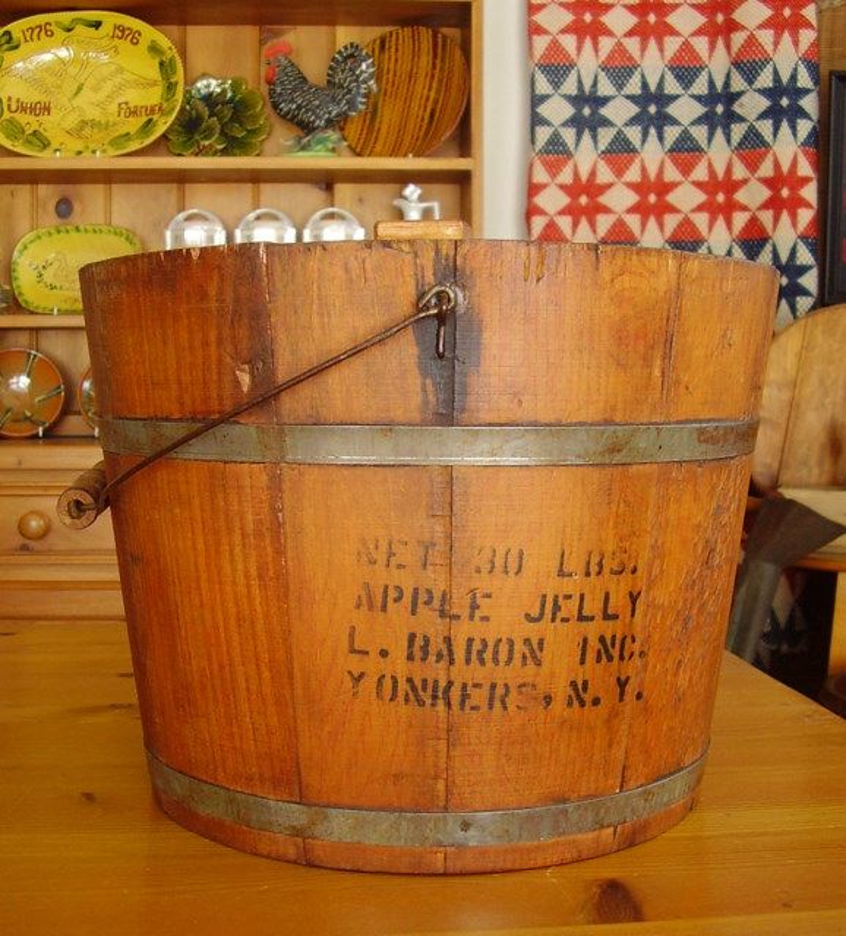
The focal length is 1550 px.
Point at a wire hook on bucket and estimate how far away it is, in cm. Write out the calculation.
Location: (101, 490)
Edge pixels: (57, 511), (455, 297)
Size in pixels = √((455 − 57)² + (511 − 297)²) = 452 px
Actual size ≈ 23.8 cm
Distance from the camera = focal length × actual size / size in pixels = 1550 × 23.8 / 452 = 81.6 cm
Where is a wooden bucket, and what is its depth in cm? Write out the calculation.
Location: (428, 540)
Edge pixels: (129, 622), (750, 446)
Size in pixels = √((750 − 129)² + (622 − 446)²) = 645 px
Actual size ≈ 31.8 cm
Distance from the camera = focal length × actual size / size in pixels = 1550 × 31.8 / 645 = 76.4 cm
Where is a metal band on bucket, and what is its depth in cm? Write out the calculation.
Location: (433, 443)
Edge pixels: (106, 443), (750, 443)
Size in pixels = 750 − 106 = 644 px
Actual size ≈ 31.0 cm
Distance from the camera = focal length × actual size / size in pixels = 1550 × 31.0 / 644 = 74.6 cm
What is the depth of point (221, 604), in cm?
77.5
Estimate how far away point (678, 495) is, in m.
0.775
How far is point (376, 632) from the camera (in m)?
0.754
